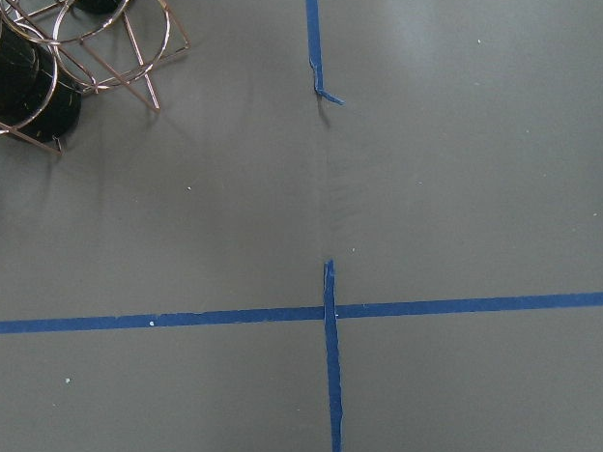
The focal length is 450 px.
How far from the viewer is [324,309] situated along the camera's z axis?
34.2cm

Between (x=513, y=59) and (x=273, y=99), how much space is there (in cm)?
19.5

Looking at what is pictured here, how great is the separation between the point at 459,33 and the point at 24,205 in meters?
0.382

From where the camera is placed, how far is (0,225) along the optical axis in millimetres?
366

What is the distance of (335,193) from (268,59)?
127mm

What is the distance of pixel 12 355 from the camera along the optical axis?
1.150ft

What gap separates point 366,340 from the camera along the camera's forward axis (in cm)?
33.6

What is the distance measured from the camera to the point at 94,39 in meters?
0.385

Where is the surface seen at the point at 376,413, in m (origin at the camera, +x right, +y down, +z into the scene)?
(0.055, 0.138, 0.329)

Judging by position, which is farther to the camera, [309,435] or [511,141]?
[511,141]

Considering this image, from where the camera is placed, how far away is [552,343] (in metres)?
0.328

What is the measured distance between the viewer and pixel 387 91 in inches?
14.28

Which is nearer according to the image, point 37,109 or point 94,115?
point 37,109

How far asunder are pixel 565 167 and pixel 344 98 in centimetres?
17.9

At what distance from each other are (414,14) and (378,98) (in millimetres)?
79

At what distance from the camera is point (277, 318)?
34.3 cm

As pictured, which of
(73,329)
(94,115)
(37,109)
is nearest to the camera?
(37,109)

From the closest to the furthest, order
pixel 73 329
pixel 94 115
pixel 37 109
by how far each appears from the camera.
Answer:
pixel 37 109
pixel 73 329
pixel 94 115

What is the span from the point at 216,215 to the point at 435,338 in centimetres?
19.1

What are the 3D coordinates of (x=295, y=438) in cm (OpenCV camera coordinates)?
(-0.5, 15.7, 32.9)

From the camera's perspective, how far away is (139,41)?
1.254ft

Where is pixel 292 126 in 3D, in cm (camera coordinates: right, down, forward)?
(-0.7, -8.1, 36.3)
